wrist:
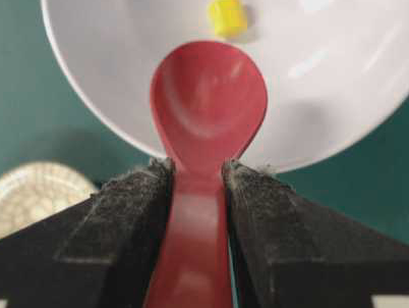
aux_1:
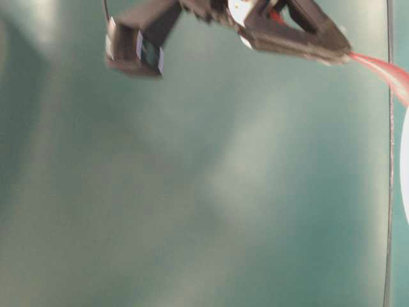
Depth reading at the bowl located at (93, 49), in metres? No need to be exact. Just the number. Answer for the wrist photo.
0.27
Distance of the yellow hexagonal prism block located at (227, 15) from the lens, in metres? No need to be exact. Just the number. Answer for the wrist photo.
0.29
